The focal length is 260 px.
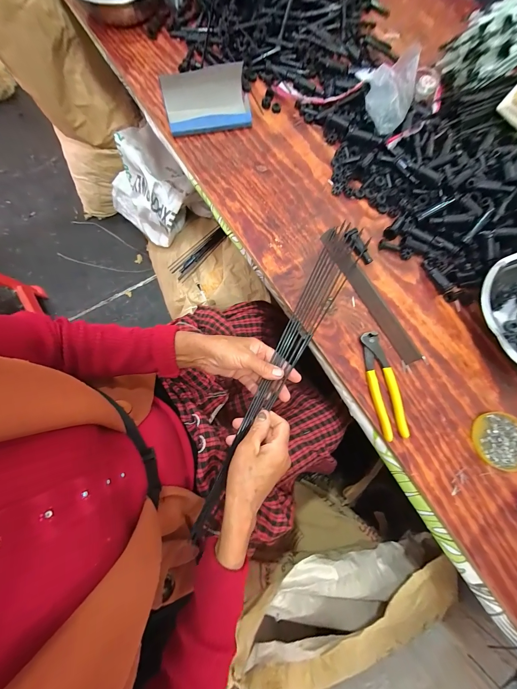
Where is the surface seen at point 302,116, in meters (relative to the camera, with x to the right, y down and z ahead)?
(0.091, -0.472, 0.545)

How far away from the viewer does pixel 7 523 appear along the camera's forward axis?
153 mm

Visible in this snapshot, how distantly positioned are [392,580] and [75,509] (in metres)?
0.65

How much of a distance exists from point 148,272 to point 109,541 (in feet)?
4.21

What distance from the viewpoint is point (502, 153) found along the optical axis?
0.50 m

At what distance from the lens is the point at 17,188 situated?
144.2 cm

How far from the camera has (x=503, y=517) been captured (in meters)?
0.38

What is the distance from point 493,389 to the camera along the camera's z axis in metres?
0.43

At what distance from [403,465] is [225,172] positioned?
595mm

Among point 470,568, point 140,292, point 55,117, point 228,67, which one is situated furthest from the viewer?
point 140,292

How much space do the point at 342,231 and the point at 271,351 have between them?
0.825ft

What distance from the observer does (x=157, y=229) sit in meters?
1.00

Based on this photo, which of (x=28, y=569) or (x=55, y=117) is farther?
(x=55, y=117)

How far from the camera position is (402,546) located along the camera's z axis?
61.3 centimetres

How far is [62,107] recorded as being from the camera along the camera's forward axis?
35.63 inches

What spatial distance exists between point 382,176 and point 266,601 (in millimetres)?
811

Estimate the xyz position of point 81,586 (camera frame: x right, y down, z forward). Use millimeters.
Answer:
(-114, 155, 169)

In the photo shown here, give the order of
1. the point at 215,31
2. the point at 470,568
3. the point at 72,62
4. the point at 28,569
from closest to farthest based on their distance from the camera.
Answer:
the point at 28,569
the point at 470,568
the point at 215,31
the point at 72,62

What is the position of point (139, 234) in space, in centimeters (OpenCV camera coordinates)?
(-61.2, -56.2, 134.9)

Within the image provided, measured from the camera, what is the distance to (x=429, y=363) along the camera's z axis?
1.405 feet

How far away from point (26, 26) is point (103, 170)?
0.44m

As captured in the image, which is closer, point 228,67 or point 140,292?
point 228,67

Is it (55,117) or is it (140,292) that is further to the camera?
(140,292)
